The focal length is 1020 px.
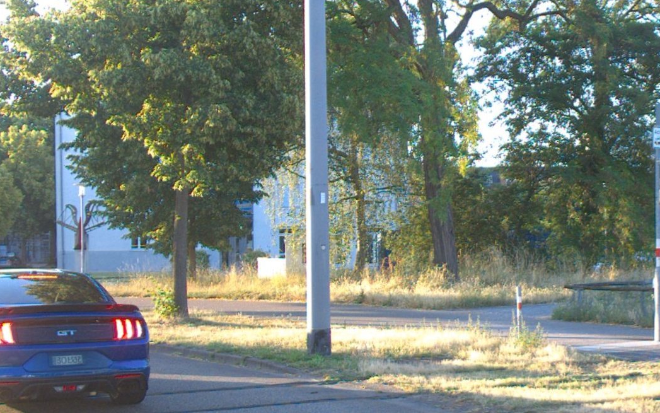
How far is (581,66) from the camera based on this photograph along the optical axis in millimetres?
32783

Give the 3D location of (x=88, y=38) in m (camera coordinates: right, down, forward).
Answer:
(-4.13, -2.75, 18.17)

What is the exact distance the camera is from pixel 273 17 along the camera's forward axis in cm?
1970

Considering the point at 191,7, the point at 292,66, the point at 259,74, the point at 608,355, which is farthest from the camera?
the point at 292,66

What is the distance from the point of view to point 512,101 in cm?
3306

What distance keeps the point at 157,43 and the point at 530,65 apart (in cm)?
1937

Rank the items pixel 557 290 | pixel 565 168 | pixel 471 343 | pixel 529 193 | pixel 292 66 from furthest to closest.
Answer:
pixel 529 193 → pixel 565 168 → pixel 557 290 → pixel 292 66 → pixel 471 343

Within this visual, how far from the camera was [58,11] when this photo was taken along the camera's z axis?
1898 centimetres

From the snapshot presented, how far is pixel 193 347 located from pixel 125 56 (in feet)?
16.9

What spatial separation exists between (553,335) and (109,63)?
9.38 m

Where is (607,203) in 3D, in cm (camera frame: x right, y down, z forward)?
(961, -12, 3465)

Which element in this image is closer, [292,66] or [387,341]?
[387,341]

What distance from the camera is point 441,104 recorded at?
25.5m

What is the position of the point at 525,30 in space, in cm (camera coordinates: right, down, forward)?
(659, -566, 3414)

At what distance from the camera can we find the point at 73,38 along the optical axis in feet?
60.6

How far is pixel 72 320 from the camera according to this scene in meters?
9.38

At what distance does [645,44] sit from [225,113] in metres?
18.4

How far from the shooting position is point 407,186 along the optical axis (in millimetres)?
37151

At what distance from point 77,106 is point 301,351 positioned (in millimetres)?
7586

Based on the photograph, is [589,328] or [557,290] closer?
[589,328]

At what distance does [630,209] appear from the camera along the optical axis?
32723 mm

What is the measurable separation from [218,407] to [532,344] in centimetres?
651

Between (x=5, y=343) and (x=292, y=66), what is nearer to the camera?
(x=5, y=343)
